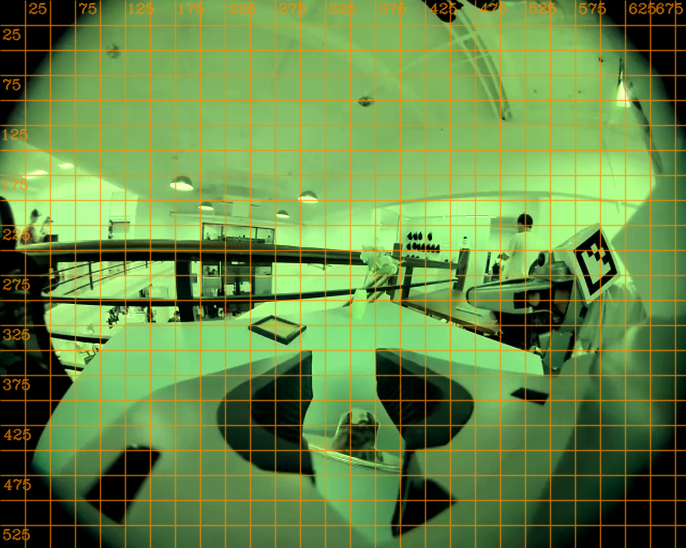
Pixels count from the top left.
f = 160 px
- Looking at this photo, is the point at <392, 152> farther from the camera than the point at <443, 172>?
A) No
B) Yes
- B)
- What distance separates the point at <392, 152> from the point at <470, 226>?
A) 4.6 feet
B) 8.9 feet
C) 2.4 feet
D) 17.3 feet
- B)
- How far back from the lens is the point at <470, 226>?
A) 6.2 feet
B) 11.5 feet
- B)
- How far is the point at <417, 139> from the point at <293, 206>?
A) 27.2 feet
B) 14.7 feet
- B)
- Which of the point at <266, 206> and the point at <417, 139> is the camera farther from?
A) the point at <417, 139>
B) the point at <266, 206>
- B)
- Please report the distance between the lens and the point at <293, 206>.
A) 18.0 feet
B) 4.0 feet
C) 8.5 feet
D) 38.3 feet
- A)
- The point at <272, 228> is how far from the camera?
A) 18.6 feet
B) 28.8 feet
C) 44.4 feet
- A)
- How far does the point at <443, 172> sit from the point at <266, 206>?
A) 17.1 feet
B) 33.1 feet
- A)
